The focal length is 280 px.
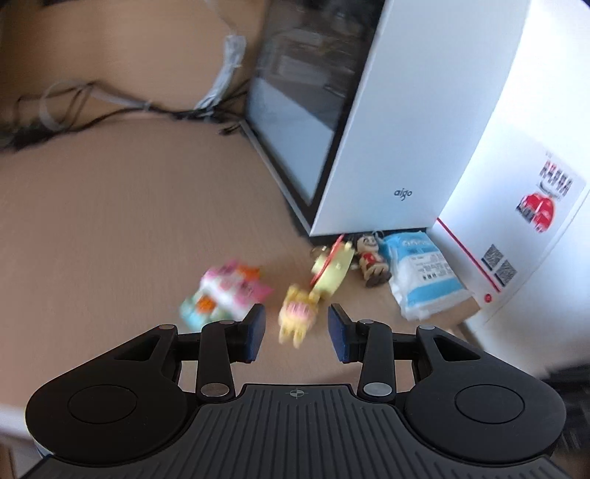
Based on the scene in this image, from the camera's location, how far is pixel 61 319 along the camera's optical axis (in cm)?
14.9

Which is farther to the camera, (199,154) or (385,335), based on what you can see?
(199,154)

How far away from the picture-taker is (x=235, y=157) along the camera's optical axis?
39.0 cm

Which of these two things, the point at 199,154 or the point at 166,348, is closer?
the point at 166,348

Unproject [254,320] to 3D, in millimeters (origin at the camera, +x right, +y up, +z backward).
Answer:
(-17, -30, -111)

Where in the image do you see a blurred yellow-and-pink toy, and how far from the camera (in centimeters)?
(297, 319), 20.1 centimeters

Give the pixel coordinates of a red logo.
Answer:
[542,212]

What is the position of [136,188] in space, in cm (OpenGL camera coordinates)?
(-18.3, 6.8, -27.9)

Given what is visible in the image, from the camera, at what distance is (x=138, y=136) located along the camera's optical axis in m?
0.37

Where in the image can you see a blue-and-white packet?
(424, 276)

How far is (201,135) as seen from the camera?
422 millimetres

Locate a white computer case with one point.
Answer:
(376, 129)

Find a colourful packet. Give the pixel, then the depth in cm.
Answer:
[225, 295], 18.9 cm

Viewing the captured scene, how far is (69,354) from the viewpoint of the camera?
0.14m

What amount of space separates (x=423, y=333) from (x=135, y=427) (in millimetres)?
91

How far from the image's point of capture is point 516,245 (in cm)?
25.7

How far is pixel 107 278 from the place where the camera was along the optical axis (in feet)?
0.63

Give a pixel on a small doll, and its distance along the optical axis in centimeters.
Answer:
(372, 265), 26.2 centimeters

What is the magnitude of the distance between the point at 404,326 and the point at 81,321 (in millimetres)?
285

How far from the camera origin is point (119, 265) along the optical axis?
20.4cm

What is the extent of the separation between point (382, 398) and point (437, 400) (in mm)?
14

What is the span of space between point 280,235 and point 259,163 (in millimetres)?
158

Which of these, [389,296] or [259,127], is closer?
[389,296]
